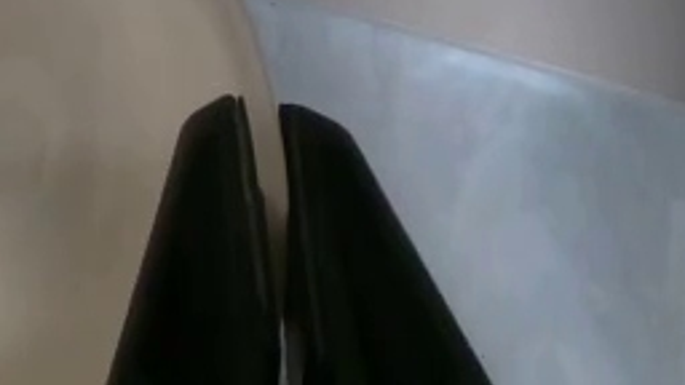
I'm trying to figure out if the surface at (38, 60) or the surface at (608, 191) is closer to the camera. Which?

the surface at (38, 60)

I'm trying to figure out if the surface at (464, 263) or the surface at (94, 110) is closer to the camera. Which?

the surface at (94, 110)

I'm trying to figure out if the surface at (429, 60) or the surface at (105, 159) is closer to the camera. Which?

the surface at (105, 159)

Is the surface at (354, 73) less than 40 cm away from where the picture was taken? Answer yes or no.

no

